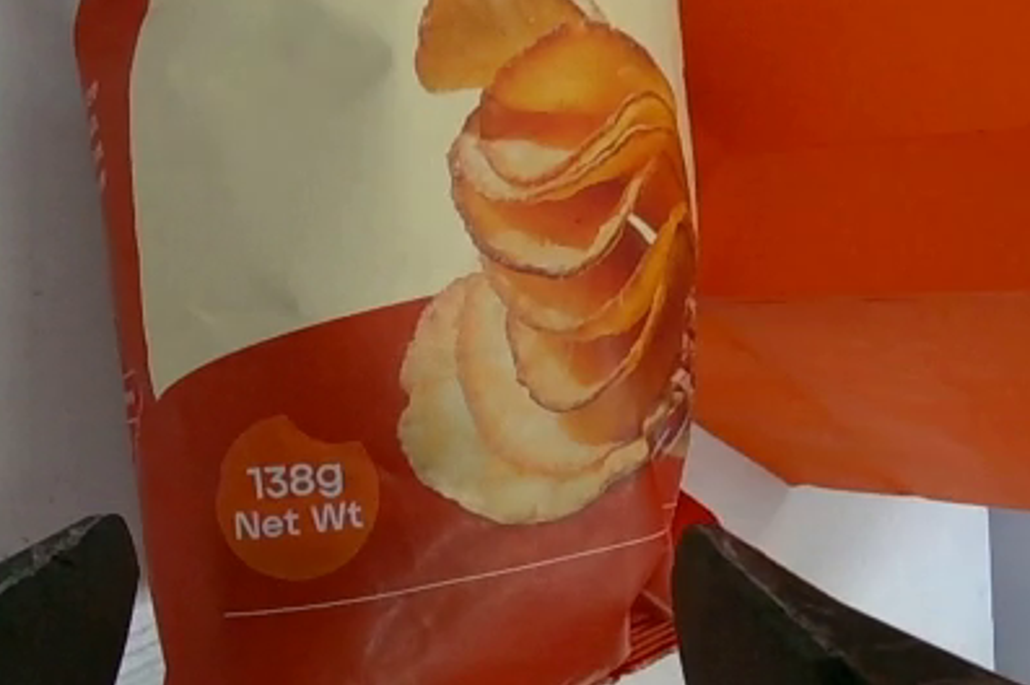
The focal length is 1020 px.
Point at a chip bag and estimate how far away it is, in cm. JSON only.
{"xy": [382, 19], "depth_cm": 16.5}
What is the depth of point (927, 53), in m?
0.263
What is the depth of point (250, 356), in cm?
16.6
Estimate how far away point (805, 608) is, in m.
0.106
